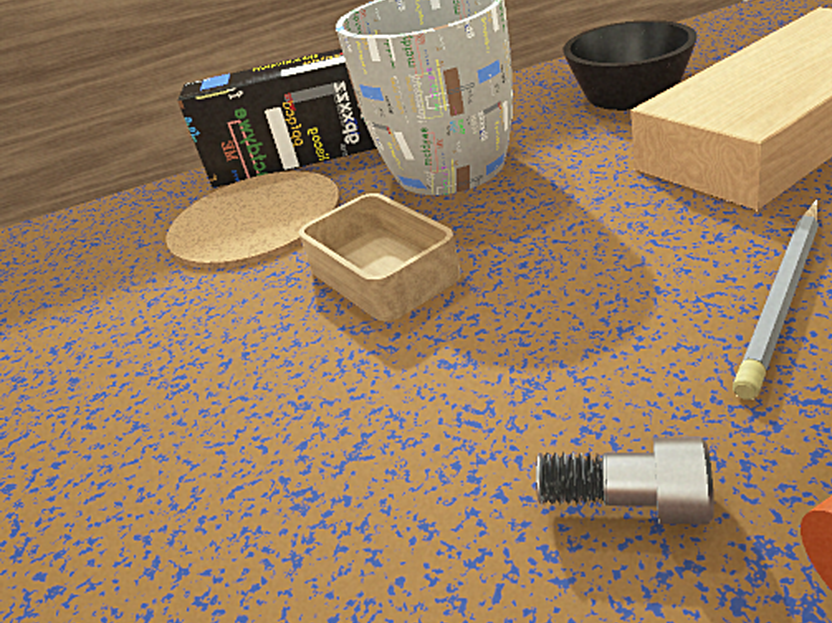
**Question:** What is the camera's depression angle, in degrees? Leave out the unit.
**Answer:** 36

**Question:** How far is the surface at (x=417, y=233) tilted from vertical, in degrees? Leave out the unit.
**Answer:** 0

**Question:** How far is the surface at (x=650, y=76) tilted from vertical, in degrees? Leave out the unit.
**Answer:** 20

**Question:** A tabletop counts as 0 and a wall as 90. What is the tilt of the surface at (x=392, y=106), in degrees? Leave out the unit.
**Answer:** 87

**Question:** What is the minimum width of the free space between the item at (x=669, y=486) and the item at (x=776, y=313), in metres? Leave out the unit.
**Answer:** 0.037

